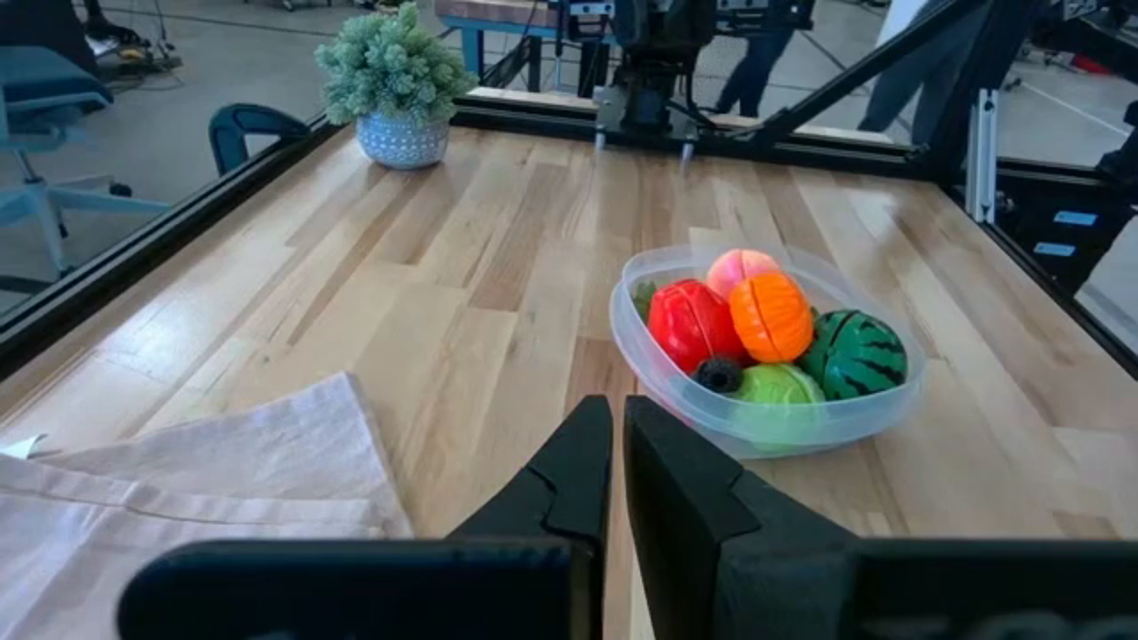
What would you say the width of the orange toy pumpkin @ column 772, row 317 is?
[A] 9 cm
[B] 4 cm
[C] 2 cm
[B] 4 cm
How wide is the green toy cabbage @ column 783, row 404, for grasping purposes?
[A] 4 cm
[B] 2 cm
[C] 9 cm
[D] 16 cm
[A] 4 cm
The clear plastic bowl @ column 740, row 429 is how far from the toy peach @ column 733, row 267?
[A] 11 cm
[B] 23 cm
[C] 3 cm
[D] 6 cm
[A] 11 cm
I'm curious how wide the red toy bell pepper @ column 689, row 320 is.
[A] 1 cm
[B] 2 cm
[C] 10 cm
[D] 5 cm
[D] 5 cm
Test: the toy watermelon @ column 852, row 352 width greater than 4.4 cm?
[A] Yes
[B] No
[A] Yes
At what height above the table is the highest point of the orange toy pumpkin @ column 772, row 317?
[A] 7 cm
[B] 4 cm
[A] 7 cm
